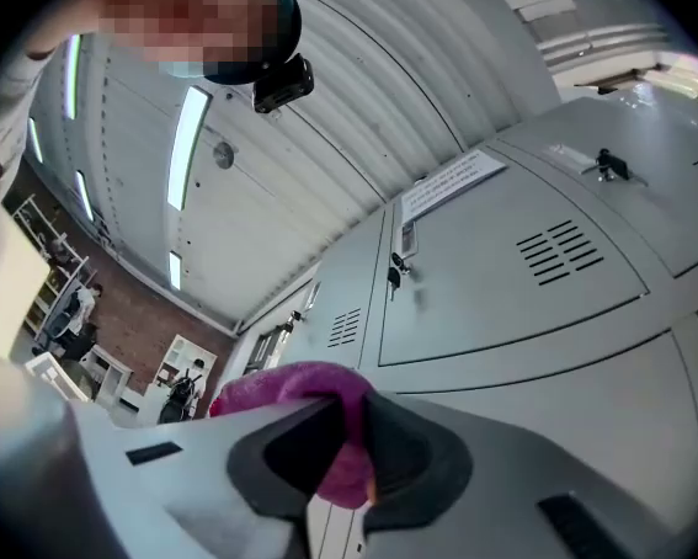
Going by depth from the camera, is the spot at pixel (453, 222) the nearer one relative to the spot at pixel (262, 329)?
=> Yes.
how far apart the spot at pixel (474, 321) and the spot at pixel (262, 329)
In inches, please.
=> Approximately 149.0 in.
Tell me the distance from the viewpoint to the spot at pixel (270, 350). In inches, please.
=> Approximately 107.7 in.
